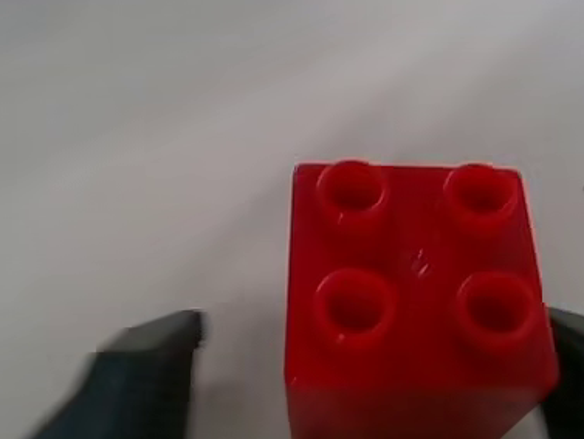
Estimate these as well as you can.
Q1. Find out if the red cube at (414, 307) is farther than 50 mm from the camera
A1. Yes.

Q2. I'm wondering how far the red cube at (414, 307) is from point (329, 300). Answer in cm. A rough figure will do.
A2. My estimate is 1 cm.

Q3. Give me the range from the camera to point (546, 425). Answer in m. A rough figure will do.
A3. It's roughly 0.09 m from the lens.

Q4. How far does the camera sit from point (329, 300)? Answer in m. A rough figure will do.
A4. Point (329, 300) sits about 0.07 m away.

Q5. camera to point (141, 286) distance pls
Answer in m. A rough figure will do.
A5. Maybe 0.12 m.

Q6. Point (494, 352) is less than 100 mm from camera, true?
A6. Yes.

